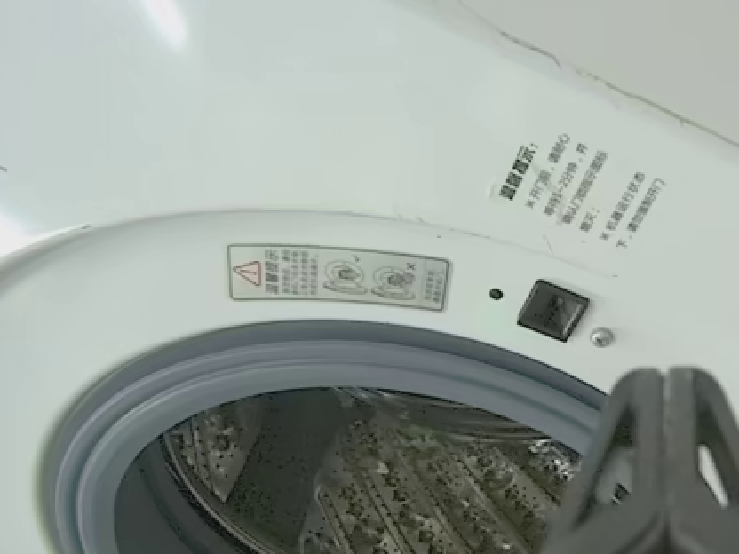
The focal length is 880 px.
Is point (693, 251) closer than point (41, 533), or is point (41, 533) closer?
point (693, 251)

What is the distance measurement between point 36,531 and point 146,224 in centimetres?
22.3

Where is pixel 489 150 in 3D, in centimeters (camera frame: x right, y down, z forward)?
(3.6, -4.0, 27.9)

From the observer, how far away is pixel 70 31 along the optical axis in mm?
295

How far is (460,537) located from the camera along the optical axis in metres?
0.790

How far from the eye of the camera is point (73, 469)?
453 millimetres

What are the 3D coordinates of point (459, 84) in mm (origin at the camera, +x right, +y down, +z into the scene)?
(26, -57, 269)

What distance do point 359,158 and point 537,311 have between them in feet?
0.300

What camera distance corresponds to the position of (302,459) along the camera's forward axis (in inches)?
29.63

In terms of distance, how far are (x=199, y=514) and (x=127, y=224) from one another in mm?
289

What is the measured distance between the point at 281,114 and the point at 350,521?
0.519 m

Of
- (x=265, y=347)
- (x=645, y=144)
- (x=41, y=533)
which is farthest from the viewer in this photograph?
(x=41, y=533)

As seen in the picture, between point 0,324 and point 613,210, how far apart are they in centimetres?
24.9

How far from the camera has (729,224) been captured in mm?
271

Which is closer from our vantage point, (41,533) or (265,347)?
(265,347)

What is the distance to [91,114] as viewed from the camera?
0.310 metres

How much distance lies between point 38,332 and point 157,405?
2.03 inches

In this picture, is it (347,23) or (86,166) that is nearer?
(347,23)

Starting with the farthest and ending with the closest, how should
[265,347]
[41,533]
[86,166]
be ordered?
[41,533], [265,347], [86,166]

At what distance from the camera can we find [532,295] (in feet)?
1.087

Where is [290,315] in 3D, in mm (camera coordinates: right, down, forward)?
(-29, 15, 367)

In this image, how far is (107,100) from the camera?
30.5cm

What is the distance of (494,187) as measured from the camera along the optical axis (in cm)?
28.6
